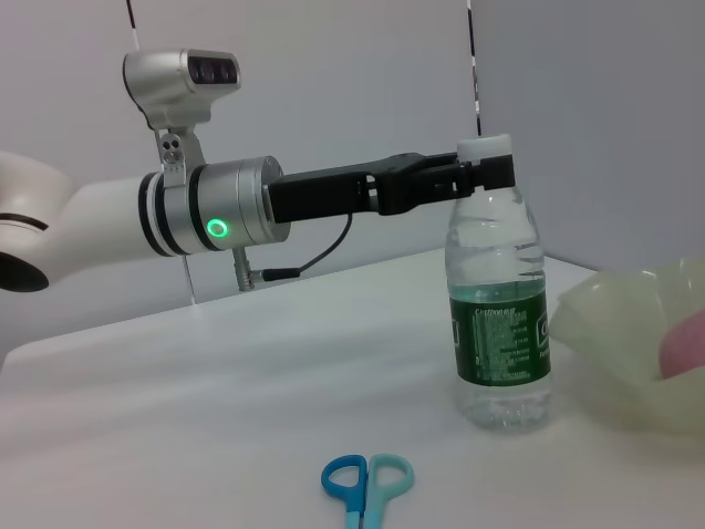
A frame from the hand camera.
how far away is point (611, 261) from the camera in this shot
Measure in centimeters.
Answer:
I'd estimate 69.2 centimeters.
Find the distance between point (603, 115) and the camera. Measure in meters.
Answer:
I'd estimate 0.658 meters.
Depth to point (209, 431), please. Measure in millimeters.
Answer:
It's 472 millimeters away.
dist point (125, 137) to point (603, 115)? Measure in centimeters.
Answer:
My estimate is 50.9 centimeters.
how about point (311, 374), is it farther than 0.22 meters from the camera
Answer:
yes
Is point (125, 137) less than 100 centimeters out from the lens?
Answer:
yes
